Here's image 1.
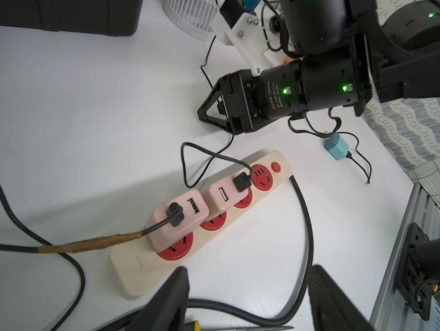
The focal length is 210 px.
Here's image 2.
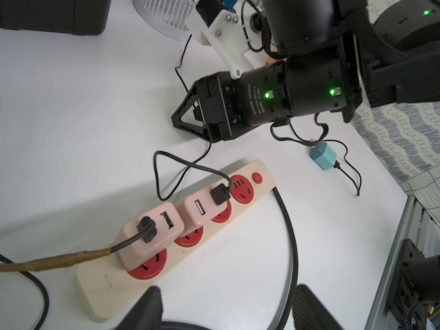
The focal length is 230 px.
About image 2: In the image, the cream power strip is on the left.
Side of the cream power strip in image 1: left.
